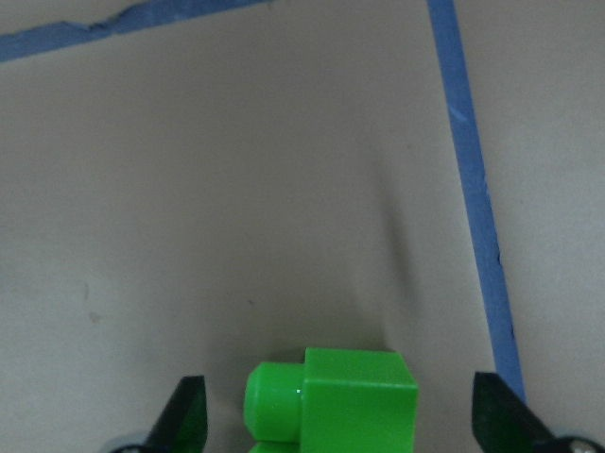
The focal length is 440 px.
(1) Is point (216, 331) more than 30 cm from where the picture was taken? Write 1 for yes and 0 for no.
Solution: 0
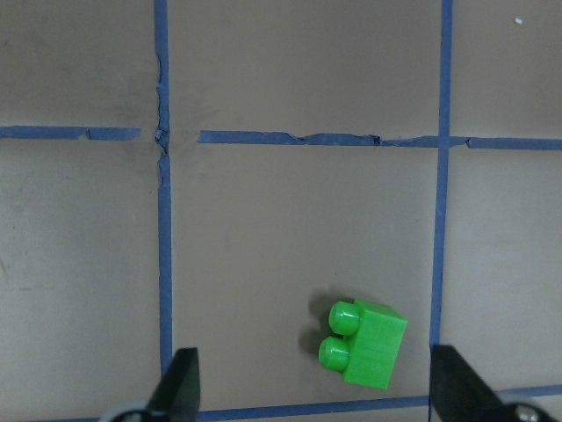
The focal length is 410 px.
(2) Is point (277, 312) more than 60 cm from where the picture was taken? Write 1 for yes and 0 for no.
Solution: 0
